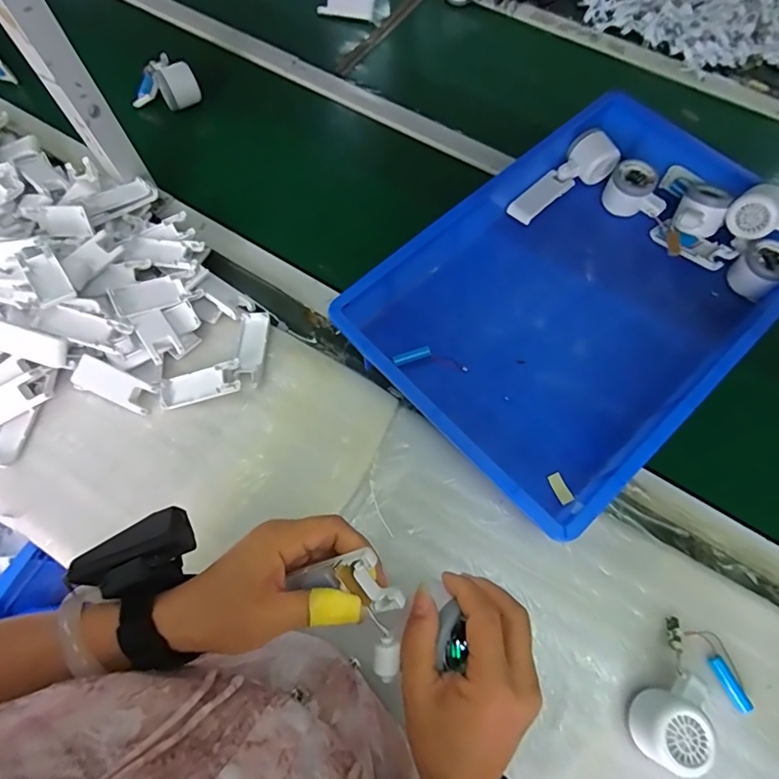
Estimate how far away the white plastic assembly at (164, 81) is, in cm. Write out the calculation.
Edge pixels: (134, 99), (202, 98)
True span ~ 11.1 cm
Span in pixels = sqrt((202 - 134)**2 + (99 - 98)**2) = 68 px
Focal length ~ 490 px
Depth = focal length * true span / span in pixels = 490 * 11.1 / 68 = 80.0 cm
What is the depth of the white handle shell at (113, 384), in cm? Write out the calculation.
Edge pixels: (78, 361), (157, 394)
True span ~ 10.4 cm
Span in pixels = sqrt((157 - 78)**2 + (394 - 361)**2) = 86 px
Depth = focal length * true span / span in pixels = 490 * 10.4 / 86 = 59.3 cm
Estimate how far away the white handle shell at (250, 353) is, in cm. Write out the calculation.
Edge pixels: (263, 312), (253, 385)
True span ~ 9.4 cm
Span in pixels = sqrt((263 - 253)**2 + (385 - 312)**2) = 74 px
Depth = focal length * true span / span in pixels = 490 * 9.4 / 74 = 62.2 cm
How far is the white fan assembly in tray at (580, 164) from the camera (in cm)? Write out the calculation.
Edge pixels: (523, 224), (610, 139)
True span ~ 17.3 cm
Span in pixels = sqrt((610 - 523)**2 + (224 - 139)**2) = 122 px
Depth = focal length * true span / span in pixels = 490 * 17.3 / 122 = 69.5 cm
